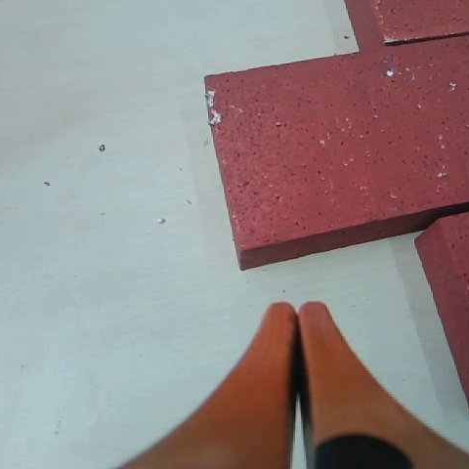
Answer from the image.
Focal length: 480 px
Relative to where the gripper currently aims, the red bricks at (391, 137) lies 61 millimetres to the right and 10 millimetres up.
